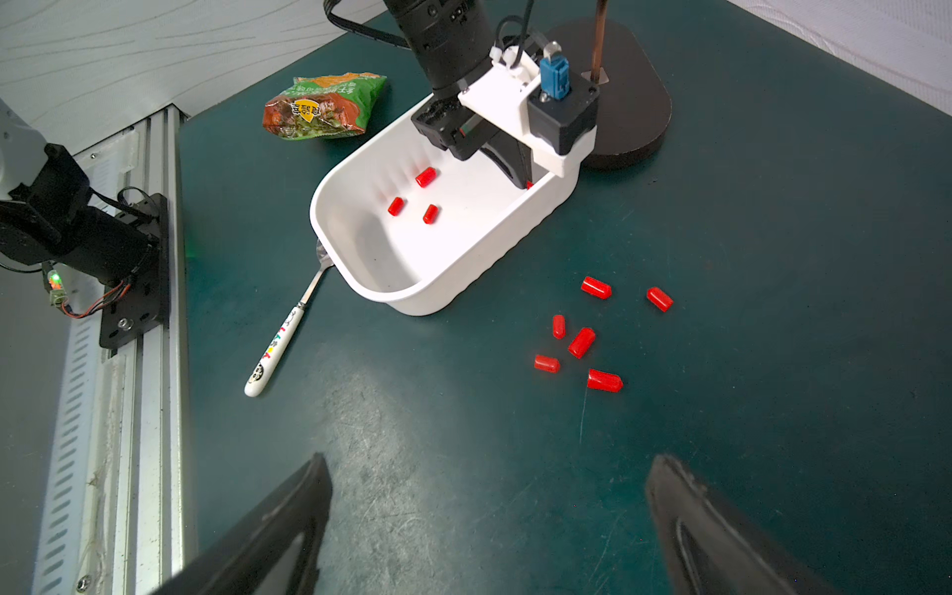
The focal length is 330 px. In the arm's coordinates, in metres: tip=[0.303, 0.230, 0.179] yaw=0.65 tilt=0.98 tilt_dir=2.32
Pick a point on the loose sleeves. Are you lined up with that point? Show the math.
Loose sleeves: at (582, 342)
Going straight down, the gripper lands at: (519, 487)
Error right in the picture: about 0.057 m
Error up in the picture: about 0.096 m
Picture right, in the arm's axes = (cos(yaw), sin(yaw)) = (cos(0.65), sin(0.65)) = (0.796, 0.605)
Picture up, in the arm's axes = (-sin(yaw), cos(yaw)) = (-0.605, 0.796)
Move = error right * picture right + error up * picture up = 0.057 * (0.796, 0.605) + 0.096 * (-0.605, 0.796) = (-0.013, 0.111) m
New position = tip + move = (0.303, 0.230) + (-0.013, 0.111) = (0.290, 0.341) m
Length of the move = sqrt((-0.013)^2 + 0.111^2) = 0.112 m
Lined up (within 0.02 m)? 0.112 >= 0.02, so no
